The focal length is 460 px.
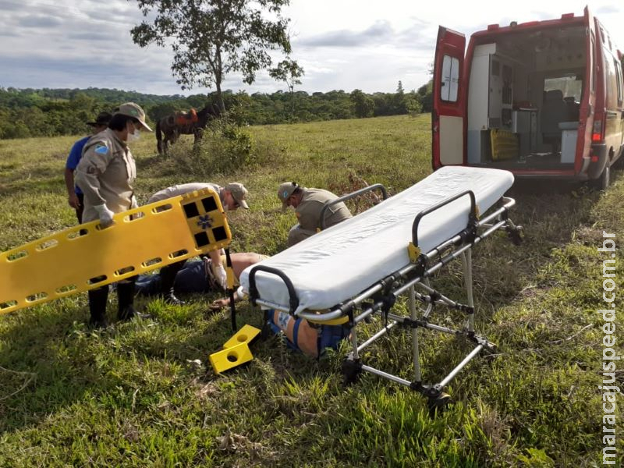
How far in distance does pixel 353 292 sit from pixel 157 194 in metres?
2.97

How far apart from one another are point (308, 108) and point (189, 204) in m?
61.8

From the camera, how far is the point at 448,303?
3.37m

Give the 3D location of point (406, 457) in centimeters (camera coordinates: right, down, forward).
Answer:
(48, 113, 231)

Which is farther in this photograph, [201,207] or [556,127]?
[556,127]

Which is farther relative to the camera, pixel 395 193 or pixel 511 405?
pixel 395 193

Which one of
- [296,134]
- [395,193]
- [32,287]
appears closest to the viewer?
[32,287]

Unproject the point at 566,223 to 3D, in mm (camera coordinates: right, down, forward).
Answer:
(3203, -132, 5758)

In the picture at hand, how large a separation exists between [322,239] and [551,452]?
1691mm

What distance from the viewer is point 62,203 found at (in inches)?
325

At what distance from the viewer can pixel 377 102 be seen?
60.2 meters

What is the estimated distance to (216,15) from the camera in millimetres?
12305

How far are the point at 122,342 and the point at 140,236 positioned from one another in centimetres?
85

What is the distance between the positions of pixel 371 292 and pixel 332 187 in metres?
5.70

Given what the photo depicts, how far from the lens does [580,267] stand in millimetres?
4531

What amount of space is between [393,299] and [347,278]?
0.30 meters

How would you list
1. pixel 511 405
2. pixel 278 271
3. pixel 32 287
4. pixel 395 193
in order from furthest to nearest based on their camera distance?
pixel 395 193 → pixel 32 287 → pixel 511 405 → pixel 278 271

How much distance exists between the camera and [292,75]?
12844mm

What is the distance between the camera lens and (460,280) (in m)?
4.45

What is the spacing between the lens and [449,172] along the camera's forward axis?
3969 mm

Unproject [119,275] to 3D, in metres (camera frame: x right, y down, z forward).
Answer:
(-1.49, 0.32, 3.55)

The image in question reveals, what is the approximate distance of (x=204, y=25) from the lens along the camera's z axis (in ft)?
40.1

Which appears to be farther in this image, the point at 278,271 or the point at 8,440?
the point at 8,440
